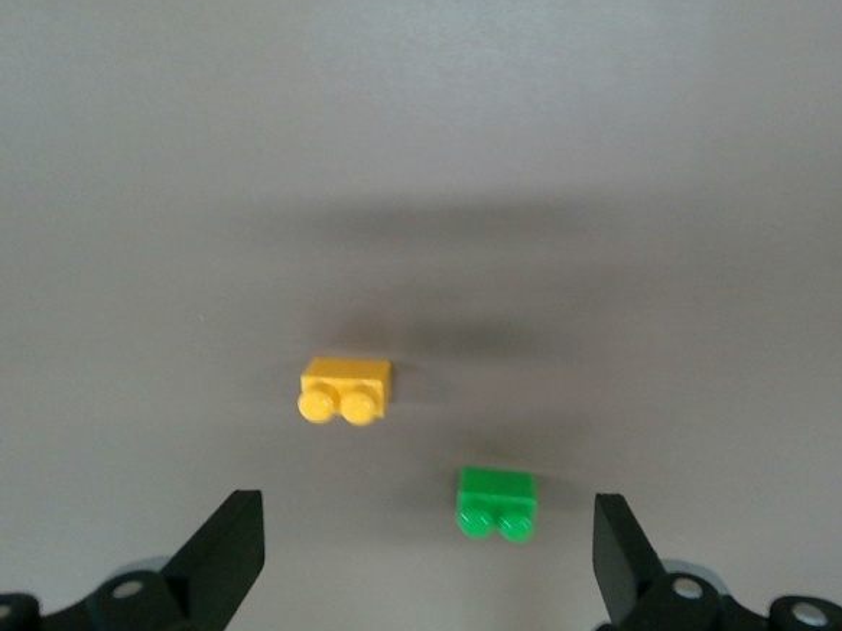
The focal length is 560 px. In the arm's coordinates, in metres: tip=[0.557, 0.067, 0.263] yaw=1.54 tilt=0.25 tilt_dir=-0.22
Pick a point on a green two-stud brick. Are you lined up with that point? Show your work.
Green two-stud brick: at (498, 503)
Going straight down, the gripper lands at: (469, 253)
Gap right in the image ≈ 0.022 m
Gap up in the image ≈ -0.197 m
Image right, in the arm's axes = (cos(yaw), sin(yaw)) = (cos(1.54), sin(1.54)) = (0.031, 1.000)
Image up, in the arm's axes = (-sin(yaw), cos(yaw)) = (-1.000, 0.031)
Move = gap right × image right + gap up × image up = 0.022 × (0.031, 1.000) + (-0.197) × (-1.000, 0.031) = (0.198, 0.016) m
New position = tip + move = (0.557, 0.067) + (0.198, 0.016) = (0.755, 0.083) m
Length of the move = √(0.198² + 0.016²) = 0.199 m
Lined up (within 0.02 m)? 0.199 ≥ 0.02, so no
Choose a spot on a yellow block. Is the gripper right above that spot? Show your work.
Yellow block: at (347, 389)
Going straight down, the gripper lands at: (469, 253)
Gap right in the image ≈ -0.093 m
Gap up in the image ≈ -0.094 m
Image right, in the arm's axes = (cos(yaw), sin(yaw)) = (cos(1.54), sin(1.54)) = (0.031, 1.000)
Image up, in the arm's axes = (-sin(yaw), cos(yaw)) = (-1.000, 0.031)
Move = gap right × image right + gap up × image up = -0.093 × (0.031, 1.000) + (-0.094) × (-1.000, 0.031) = (0.091, -0.096) m
New position = tip + move = (0.557, 0.067) + (0.091, -0.096) = (0.648, -0.029) m
Length of the move = √(0.091² + (-0.096)²) = 0.132 m
Lined up (within 0.02 m)? 0.132 ≥ 0.02, so no
